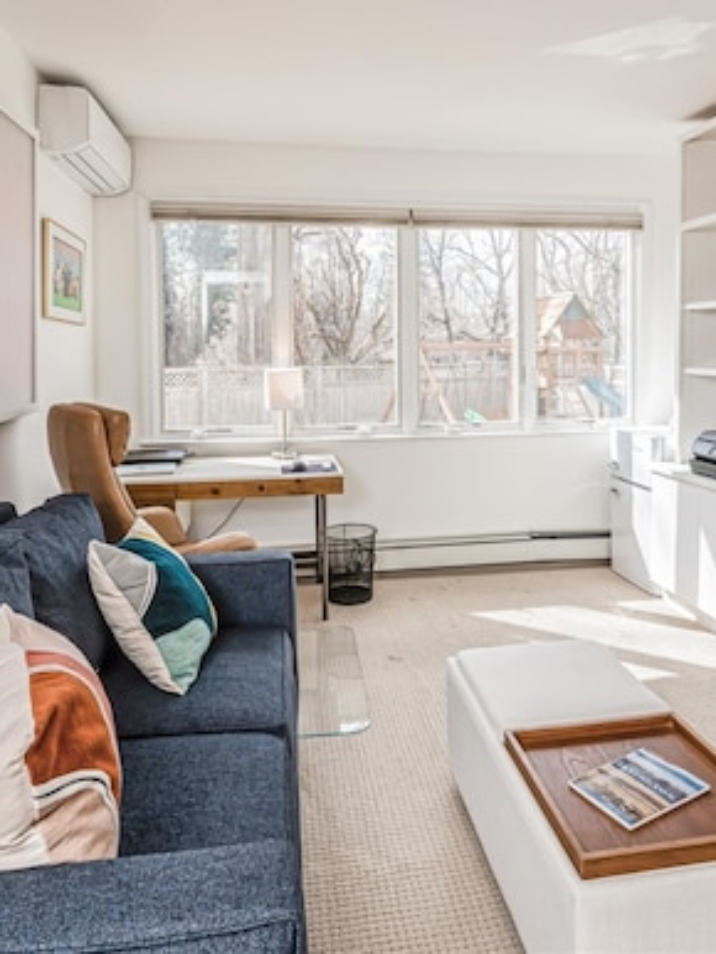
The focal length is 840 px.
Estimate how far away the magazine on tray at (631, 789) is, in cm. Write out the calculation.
Endpoints: (569, 783), (711, 788)
True size: about 28.5 cm
Apparent size = sqrt((711 - 569)^2 + (788 - 783)^2) = 142 px
Depth = focal length * true size / apparent size = 840 * 28.5 / 142 = 168.6 cm
